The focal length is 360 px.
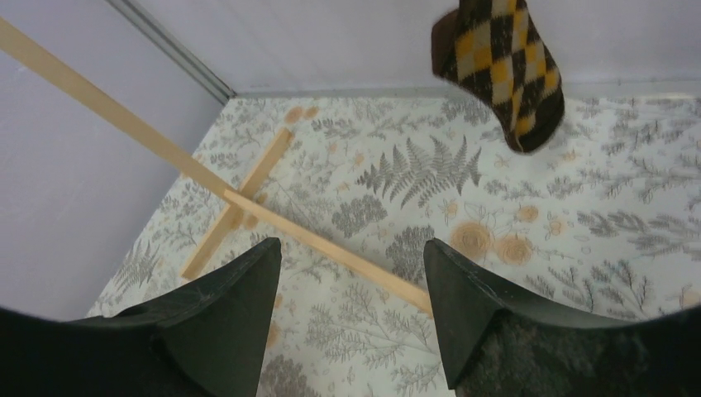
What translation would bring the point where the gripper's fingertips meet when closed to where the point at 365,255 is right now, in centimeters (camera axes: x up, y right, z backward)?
(-4.1, 1.4, -24.9)

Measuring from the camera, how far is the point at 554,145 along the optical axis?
352mm

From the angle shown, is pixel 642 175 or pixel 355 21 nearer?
pixel 642 175

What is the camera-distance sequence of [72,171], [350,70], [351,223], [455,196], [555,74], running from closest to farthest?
1. [555,74]
2. [455,196]
3. [351,223]
4. [350,70]
5. [72,171]

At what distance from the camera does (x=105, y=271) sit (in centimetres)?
68.4

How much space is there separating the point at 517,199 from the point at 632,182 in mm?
92

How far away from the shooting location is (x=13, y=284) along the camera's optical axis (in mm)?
584

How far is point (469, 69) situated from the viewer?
0.649 ft

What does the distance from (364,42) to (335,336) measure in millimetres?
373

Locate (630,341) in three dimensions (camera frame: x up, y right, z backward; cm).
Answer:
(-1.7, 3.3, -4.3)

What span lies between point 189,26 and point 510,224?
0.62 m

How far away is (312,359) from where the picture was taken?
0.37 meters

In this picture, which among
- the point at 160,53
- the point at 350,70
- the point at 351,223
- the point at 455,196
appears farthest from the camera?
the point at 160,53

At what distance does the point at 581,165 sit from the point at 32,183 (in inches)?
30.74

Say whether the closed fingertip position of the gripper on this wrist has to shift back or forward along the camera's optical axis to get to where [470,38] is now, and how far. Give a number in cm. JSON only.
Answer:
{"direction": "forward", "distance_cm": 3.3}

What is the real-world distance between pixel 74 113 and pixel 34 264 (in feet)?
0.87

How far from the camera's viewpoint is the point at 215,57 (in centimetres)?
68.9

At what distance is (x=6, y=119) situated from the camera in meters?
0.54

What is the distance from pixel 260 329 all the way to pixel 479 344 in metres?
0.07

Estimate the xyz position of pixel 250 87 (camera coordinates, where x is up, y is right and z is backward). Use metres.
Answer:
(0.237, -0.212, -0.733)

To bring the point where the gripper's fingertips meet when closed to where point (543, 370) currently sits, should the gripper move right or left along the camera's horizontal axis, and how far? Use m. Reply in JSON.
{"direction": "right", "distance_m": 0.031}

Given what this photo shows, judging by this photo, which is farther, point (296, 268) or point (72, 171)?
point (72, 171)

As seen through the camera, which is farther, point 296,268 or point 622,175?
point 296,268

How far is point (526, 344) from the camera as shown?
2.44 inches

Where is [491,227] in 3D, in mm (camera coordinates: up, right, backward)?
(-24, 132, -343)

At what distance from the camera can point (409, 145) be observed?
446 millimetres

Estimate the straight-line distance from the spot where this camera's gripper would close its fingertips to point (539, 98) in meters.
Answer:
0.19
